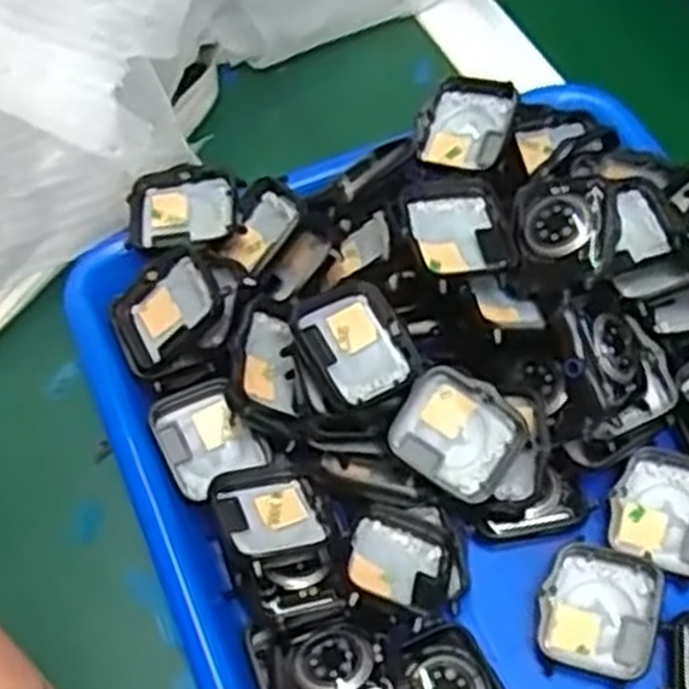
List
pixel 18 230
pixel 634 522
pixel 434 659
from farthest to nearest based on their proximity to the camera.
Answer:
pixel 18 230
pixel 634 522
pixel 434 659

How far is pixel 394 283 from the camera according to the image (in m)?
0.350

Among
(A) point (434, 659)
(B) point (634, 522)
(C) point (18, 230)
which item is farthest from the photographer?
(C) point (18, 230)

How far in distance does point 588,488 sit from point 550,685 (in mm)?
72

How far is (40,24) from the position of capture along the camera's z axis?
364 millimetres

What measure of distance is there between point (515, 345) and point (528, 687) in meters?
0.122

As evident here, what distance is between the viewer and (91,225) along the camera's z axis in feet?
1.268

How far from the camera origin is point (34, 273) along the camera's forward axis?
1.267ft

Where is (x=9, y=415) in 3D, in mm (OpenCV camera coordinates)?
(-136, 29, 383)

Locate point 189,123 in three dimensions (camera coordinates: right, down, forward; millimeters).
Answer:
(-71, -100, 448)

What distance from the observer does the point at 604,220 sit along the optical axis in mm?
340

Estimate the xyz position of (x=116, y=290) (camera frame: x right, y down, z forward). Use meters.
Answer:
(-0.090, -0.021, 0.379)

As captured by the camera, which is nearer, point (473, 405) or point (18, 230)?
point (473, 405)

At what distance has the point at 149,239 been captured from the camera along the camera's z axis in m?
0.386

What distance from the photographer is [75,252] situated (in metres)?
0.388

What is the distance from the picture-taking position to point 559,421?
1.099ft

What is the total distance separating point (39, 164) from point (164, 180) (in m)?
0.051

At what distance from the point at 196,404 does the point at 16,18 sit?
157mm

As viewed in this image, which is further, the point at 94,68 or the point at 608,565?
the point at 94,68

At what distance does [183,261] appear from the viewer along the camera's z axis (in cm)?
36.5

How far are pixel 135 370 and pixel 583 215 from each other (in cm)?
17.3

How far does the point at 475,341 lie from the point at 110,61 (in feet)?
0.560
